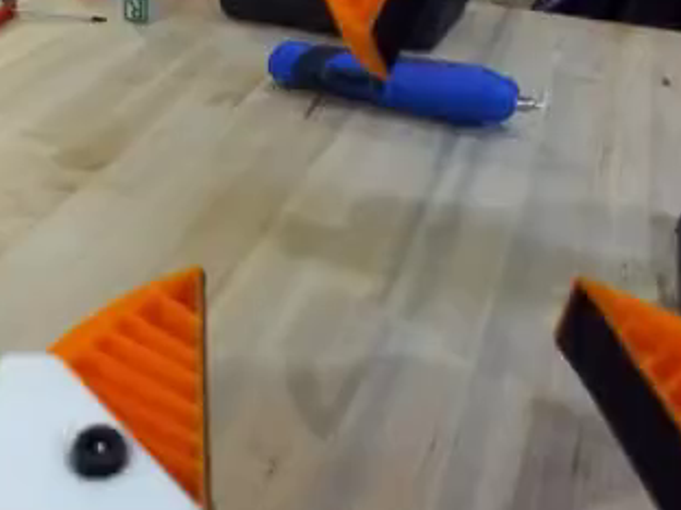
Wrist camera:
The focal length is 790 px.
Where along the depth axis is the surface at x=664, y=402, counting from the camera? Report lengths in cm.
14.6 cm
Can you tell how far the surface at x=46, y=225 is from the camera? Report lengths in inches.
19.6 in
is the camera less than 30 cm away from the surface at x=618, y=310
yes
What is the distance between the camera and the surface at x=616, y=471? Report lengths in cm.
39.2 cm
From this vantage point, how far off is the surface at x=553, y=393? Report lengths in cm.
43.0 cm
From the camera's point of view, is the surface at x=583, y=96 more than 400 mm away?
yes
